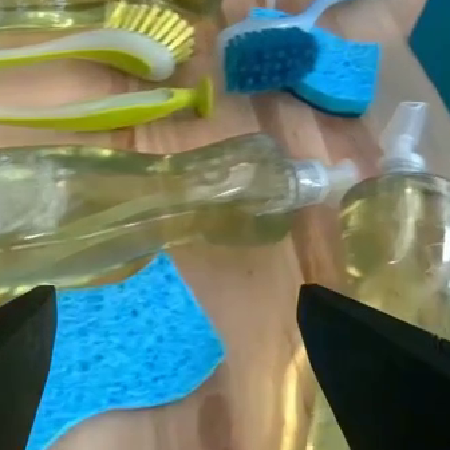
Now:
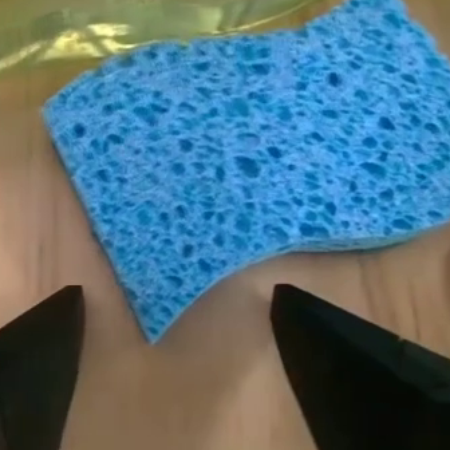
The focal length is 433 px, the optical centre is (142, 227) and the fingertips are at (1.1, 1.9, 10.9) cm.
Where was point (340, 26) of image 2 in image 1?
[141, 282]
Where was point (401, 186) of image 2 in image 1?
[162, 375]
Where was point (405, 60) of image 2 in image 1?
[173, 302]
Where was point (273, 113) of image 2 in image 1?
[101, 334]
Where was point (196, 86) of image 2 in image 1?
[61, 318]
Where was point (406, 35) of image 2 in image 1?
[175, 287]
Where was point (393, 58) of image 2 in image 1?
[167, 300]
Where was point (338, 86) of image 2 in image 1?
[136, 317]
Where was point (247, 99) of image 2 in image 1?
[87, 326]
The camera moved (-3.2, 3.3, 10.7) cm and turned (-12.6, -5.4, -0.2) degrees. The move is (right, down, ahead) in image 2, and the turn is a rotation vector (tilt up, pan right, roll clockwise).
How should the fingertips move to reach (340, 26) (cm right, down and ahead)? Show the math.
Same point in image 1: (141, 282)
Lens distortion: small
With the camera's turn undone = (141, 282) rotated by (12.6, 5.4, 0.2) degrees = (182, 186)
Disparity in y = 186 - 26 = 160 px
Pixels from centre = 186 - 227 = -41 px
Depth = (focal length * move down - pixels from centre * move ahead) / disparity = (433 * 3.3 - (-41) * 10.7) / 160 = (1428.9 - (-438.7)) / 160 = 1867.6 / 160 = 11.7 cm
Right of the camera = (x - centre x) * depth / focal length = (340 - 142) * 11.7 / 433 = 5.4 cm
Down from the camera = (y - centre y) * depth / focal length = (26 - 227) * 11.7 / 433 = -5.4 cm
Offset = (right, down, depth) - fingertips = (5.4, -5.4, 11.7) - (1.1, 1.9, 10.9) = (4.3, -7.3, 0.8) cm
Would closing now pinch that exact spot? no
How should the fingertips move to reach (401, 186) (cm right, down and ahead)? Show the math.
Same point in image 1: (162, 375)
Lens distortion: small
With the camera's turn undone = (162, 375) rotated by (12.6, 5.4, 0.2) degrees = (201, 275)
Disparity in x = 201 - 401 = -200 px
Pixels from centre = 201 - 142 = 59 px
Depth = (focal length * move right - pixels from centre * move ahead) / disparity = (433 * (-3.2) - 59 * 10.7) / (-200) = (-1385.6 - 631.3) / (-200) = -2016.9 / (-200) = 10.1 cm
Right of the camera = (x - centre x) * depth / focal length = (401 - 142) * 10.1 / 433 = 6.0 cm
Down from the camera = (y - centre y) * depth / focal length = (186 - 227) * 10.1 / 433 = -1.0 cm
Offset = (right, down, depth) - fingertips = (6.0, -1.0, 10.1) - (1.1, 1.9, 10.9) = (4.9, -2.9, -0.8) cm
Would closing now pinch that exact spot? no
